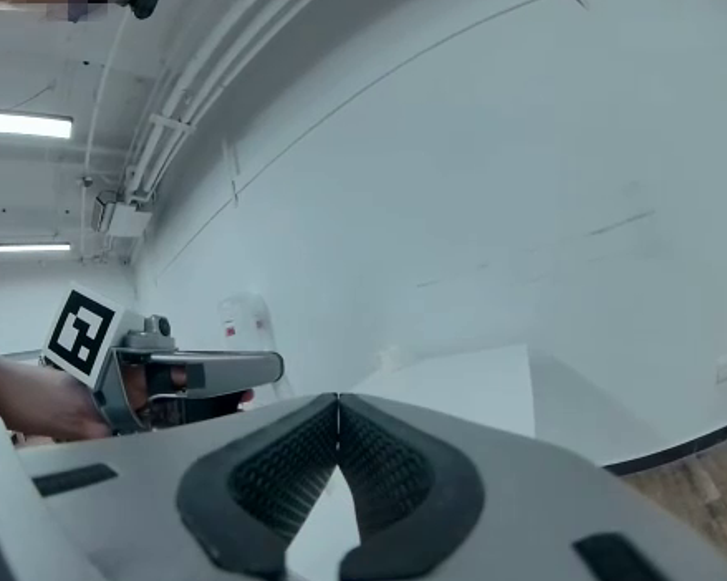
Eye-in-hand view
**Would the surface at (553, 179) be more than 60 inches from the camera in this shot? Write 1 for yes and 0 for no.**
0

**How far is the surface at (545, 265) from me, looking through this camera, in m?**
0.811 metres

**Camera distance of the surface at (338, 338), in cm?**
132.0 centimetres

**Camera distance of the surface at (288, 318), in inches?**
58.8 inches

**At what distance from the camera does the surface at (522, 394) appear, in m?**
0.529 metres

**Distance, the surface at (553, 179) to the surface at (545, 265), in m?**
0.315 metres

